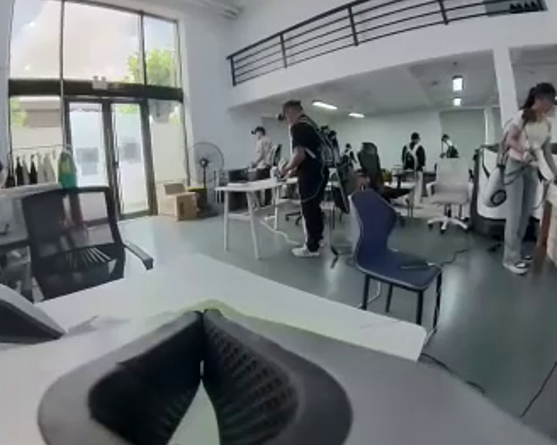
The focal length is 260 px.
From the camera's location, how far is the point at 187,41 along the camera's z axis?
510.1cm

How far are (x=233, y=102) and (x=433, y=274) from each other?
644.6 cm

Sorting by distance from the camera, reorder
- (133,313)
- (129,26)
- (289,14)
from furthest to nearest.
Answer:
(289,14) → (129,26) → (133,313)

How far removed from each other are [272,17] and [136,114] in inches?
163.98

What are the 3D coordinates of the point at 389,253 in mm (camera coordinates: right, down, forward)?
(790, 229, 1878)

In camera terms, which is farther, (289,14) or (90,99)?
(289,14)

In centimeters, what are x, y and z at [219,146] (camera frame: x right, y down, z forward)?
(-146.1, -194.9, 633.9)

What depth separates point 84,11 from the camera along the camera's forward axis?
3.267 metres

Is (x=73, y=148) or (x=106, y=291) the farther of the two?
(x=73, y=148)

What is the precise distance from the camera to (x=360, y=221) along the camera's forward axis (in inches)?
60.29

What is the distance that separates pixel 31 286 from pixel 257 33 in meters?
7.137

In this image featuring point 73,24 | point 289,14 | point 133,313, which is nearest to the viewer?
point 133,313

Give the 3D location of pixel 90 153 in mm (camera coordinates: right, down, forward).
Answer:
(-3792, -1355, 4193)

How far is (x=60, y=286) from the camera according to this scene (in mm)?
1121

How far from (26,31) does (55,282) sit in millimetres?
5448

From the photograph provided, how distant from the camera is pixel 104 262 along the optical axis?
1315mm

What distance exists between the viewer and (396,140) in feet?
24.270

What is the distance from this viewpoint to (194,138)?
18.735 ft

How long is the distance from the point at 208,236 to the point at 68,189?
2.894 metres

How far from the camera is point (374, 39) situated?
428.6 centimetres

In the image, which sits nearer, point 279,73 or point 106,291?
point 106,291

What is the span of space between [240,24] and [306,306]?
767.3 cm

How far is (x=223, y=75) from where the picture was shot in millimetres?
6130
